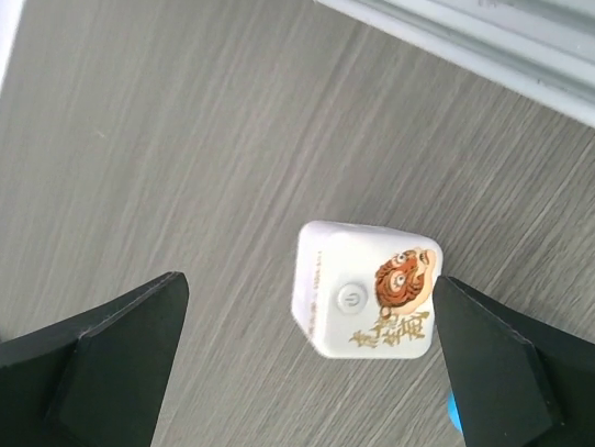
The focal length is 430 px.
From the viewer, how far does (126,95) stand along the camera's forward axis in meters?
0.38

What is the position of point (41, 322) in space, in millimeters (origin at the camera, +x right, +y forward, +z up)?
(-269, 458, -104)

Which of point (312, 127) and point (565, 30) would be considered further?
point (312, 127)

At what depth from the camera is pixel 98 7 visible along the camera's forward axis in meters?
0.40

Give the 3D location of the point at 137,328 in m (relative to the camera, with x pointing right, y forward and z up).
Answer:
(-0.041, 0.110, -0.027)

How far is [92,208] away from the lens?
407mm

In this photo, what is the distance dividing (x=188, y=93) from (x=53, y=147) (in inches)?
7.82

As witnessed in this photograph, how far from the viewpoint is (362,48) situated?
0.839ft

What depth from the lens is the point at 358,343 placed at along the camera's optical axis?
0.18m

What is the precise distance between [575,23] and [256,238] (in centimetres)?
21.5

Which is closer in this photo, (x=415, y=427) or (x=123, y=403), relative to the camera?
(x=123, y=403)

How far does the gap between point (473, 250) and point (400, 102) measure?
9.2cm

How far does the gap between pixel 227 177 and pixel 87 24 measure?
23.6 cm

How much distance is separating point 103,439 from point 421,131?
0.20 metres

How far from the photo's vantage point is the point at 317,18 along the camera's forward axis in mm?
273

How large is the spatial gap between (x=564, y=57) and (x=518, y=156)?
0.05 m

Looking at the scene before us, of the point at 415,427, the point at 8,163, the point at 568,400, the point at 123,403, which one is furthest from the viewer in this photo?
the point at 8,163

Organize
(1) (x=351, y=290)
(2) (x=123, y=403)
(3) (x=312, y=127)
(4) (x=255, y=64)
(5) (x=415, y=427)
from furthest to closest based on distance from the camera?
(4) (x=255, y=64), (3) (x=312, y=127), (5) (x=415, y=427), (1) (x=351, y=290), (2) (x=123, y=403)

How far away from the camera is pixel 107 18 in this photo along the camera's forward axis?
1.300 feet

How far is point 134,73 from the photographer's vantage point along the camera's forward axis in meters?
0.37

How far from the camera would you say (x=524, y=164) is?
0.677 feet

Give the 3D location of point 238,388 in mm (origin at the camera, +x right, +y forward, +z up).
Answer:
(-42, 308, -118)

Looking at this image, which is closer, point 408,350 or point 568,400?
point 568,400
